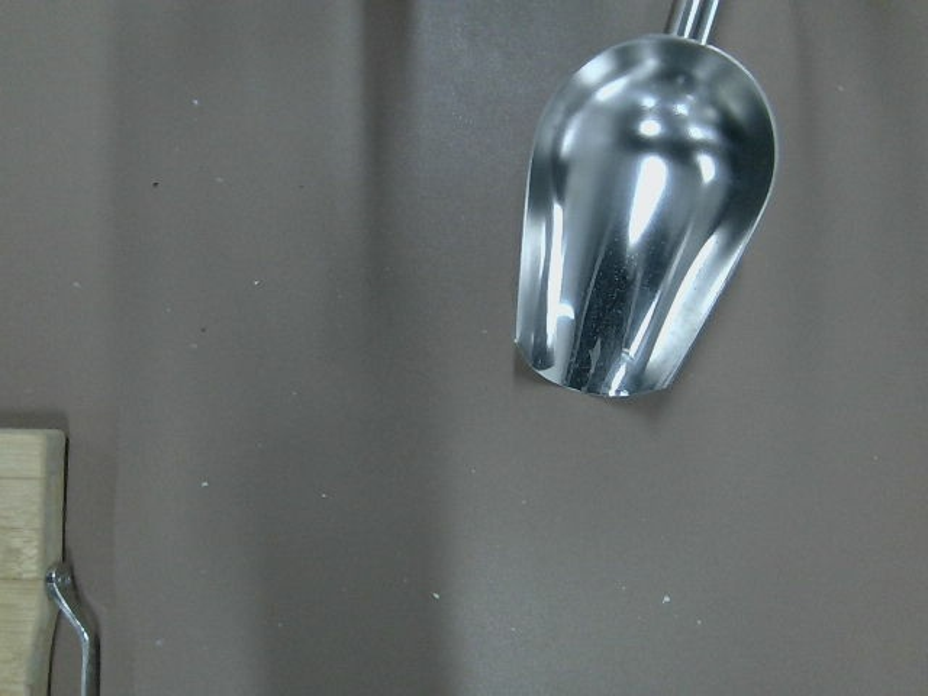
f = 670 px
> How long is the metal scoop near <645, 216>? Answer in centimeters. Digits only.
14.9
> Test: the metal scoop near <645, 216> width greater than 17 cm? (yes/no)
No.
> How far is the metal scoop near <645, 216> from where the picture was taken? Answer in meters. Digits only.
0.283
